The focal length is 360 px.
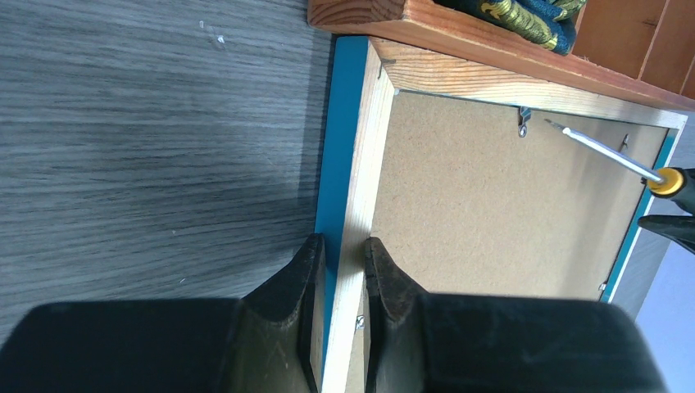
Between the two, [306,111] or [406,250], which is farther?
[406,250]

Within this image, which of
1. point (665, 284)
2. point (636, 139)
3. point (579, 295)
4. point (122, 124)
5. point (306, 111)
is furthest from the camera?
point (665, 284)

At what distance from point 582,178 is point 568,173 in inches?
1.21

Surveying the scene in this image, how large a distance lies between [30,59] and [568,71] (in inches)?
6.97

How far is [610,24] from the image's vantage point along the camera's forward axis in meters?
0.222

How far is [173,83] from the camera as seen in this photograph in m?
0.102

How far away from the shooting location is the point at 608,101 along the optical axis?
233mm

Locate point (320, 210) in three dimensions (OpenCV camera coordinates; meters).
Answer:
(-0.011, 0.005, 0.144)

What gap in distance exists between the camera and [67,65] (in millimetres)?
87

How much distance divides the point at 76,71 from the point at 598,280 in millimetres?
499

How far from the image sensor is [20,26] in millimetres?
81

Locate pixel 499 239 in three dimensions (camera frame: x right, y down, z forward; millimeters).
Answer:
(99, 26, 229)

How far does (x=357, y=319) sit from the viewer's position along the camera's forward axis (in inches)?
6.57

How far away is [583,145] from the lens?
245 mm

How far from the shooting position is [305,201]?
14.2 centimetres

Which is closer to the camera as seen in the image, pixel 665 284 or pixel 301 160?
pixel 301 160

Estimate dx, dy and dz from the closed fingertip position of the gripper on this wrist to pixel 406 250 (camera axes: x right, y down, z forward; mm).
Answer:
(32, 8, 28)

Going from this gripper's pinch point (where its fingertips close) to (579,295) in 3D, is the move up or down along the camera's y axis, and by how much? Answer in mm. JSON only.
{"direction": "down", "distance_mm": 87}

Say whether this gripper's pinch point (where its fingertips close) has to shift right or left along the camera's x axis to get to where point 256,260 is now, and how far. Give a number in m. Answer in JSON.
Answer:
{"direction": "left", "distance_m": 0.033}

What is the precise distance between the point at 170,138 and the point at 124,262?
0.137 ft

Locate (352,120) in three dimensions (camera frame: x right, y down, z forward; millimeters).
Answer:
(2, -28, 127)

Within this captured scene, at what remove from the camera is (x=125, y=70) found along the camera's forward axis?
0.310ft

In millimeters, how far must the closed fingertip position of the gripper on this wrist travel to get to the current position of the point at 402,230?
35

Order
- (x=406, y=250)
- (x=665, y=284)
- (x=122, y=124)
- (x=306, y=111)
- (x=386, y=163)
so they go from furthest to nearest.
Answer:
(x=665, y=284) → (x=406, y=250) → (x=386, y=163) → (x=306, y=111) → (x=122, y=124)

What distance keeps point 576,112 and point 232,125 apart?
0.690 feet

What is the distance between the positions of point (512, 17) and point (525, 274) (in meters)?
0.235

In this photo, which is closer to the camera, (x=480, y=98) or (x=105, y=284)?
(x=105, y=284)
